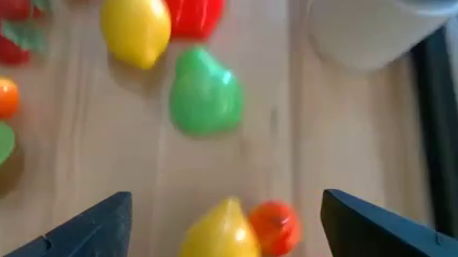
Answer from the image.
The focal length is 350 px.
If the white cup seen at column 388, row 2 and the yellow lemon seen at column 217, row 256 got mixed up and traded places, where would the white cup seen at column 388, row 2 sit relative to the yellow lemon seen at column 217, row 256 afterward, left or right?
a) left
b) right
a)
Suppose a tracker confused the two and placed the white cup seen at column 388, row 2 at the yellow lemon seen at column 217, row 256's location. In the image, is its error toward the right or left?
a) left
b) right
a)
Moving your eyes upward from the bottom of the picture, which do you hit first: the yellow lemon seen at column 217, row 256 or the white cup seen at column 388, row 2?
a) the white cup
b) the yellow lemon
b)
